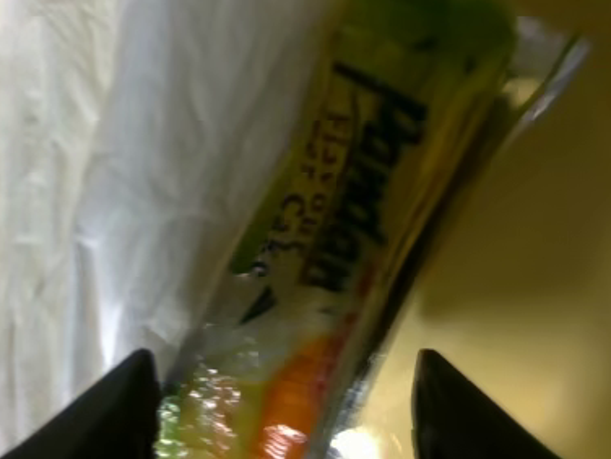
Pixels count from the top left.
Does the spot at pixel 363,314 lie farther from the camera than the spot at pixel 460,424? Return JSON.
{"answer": true}
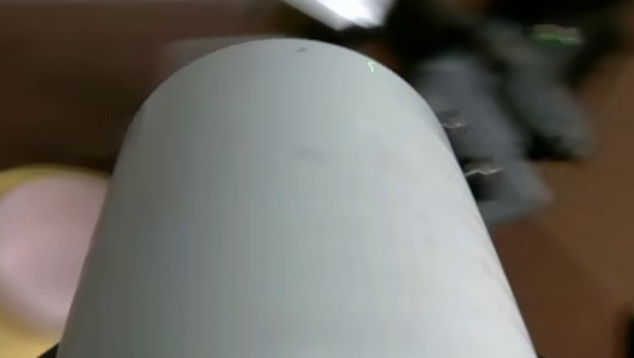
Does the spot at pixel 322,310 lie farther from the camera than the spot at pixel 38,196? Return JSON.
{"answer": false}
